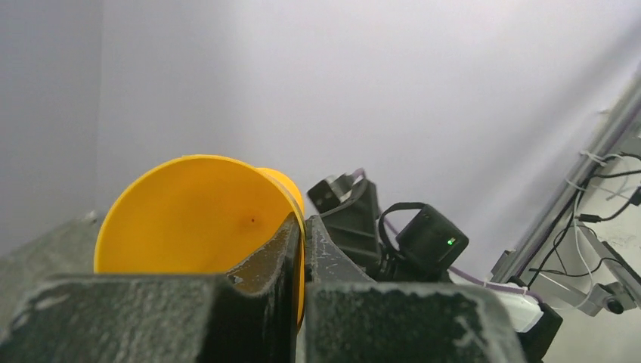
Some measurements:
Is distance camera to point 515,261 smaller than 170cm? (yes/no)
yes
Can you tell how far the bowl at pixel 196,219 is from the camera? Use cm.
17cm
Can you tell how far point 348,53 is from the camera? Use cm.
62cm
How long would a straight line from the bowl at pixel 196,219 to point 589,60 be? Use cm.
70cm
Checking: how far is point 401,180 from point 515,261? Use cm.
30cm
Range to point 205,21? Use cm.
64cm
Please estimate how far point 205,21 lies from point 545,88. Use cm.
65cm
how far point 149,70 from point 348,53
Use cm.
43cm
